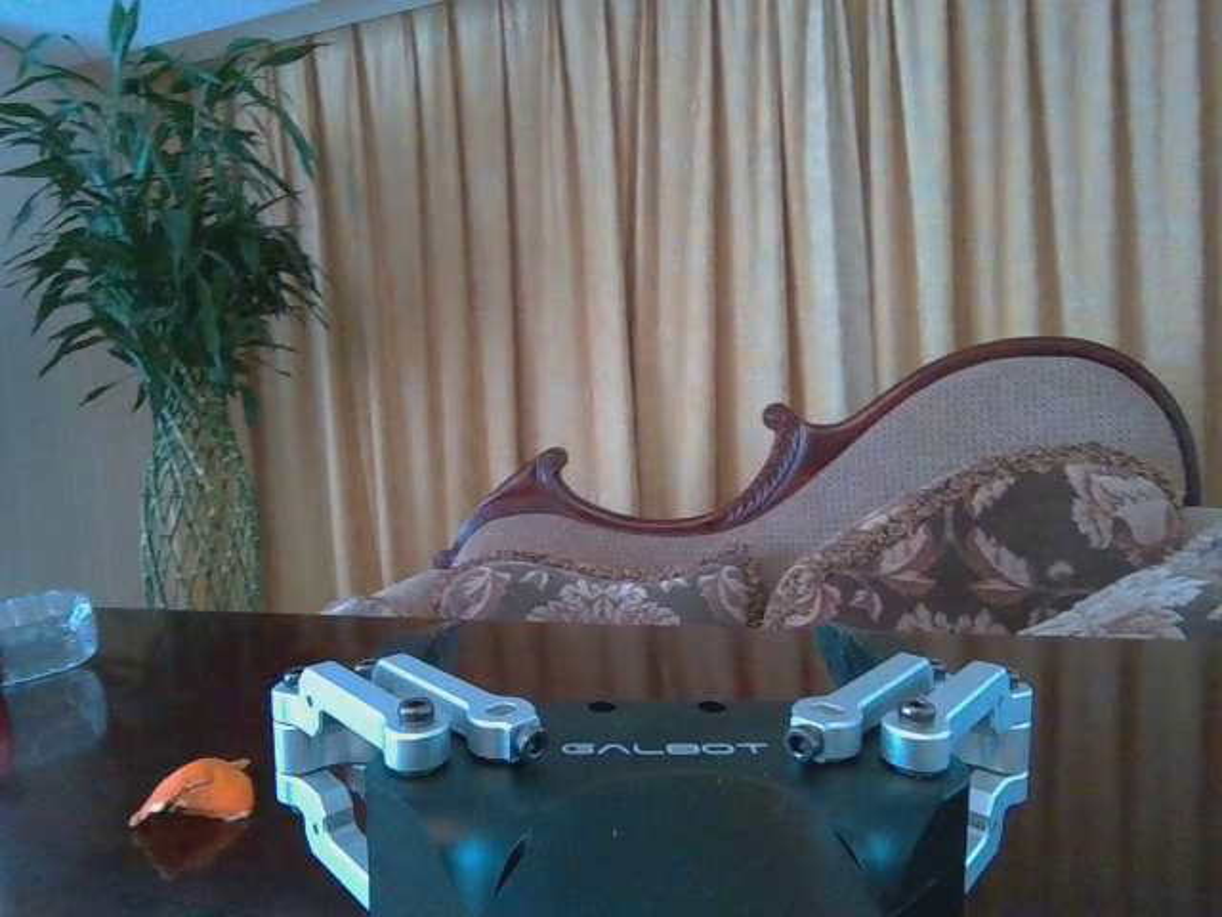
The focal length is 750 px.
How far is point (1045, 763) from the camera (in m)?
0.342
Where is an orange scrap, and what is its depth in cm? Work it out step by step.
Location: (193, 791)
Endpoints: (190, 763), (193, 817)
Size in pixels = √((193 - 190)² + (817 - 763)²) = 54 px
Physical size ≈ 2.4 cm
Depth = focal length × physical size / size in pixels = 750 × 2.4 / 54 = 33.3 cm
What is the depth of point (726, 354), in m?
2.270
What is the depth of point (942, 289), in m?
2.075
